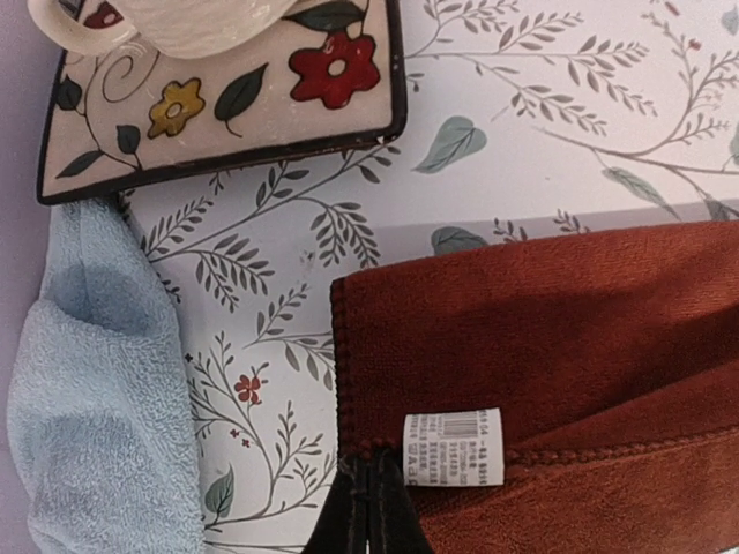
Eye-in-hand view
the spot at pixel 513,171 distance from lens = 14 centimeters
distance camera to the spot at pixel 517,16 = 15 centimeters
true distance the spot at pixel 144,351 to the spot at pixel 553,193 = 17 centimeters
the spot at pixel 326,427 z distance from camera = 15 centimeters
d(the spot at pixel 308,144, the spot at pixel 350,305) = 6 centimeters
